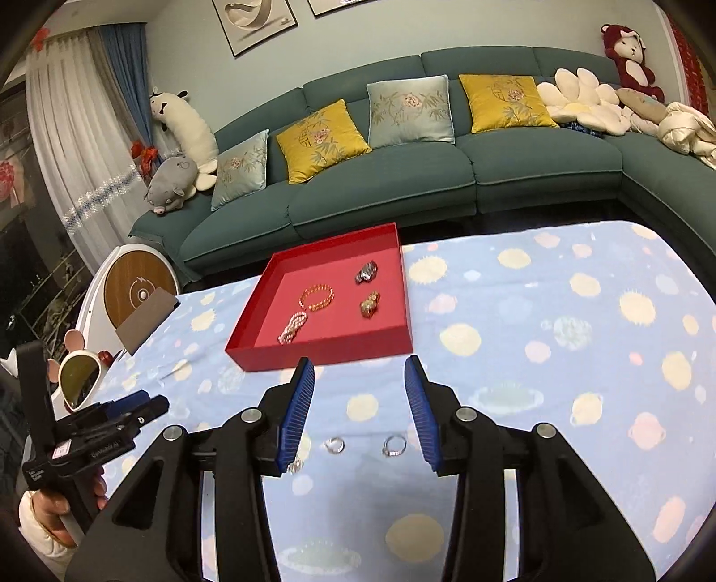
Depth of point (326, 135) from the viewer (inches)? 46.5 in
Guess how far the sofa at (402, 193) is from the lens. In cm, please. 88.9 cm
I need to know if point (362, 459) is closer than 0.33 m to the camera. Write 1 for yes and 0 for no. 1
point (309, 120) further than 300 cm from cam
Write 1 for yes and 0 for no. 0
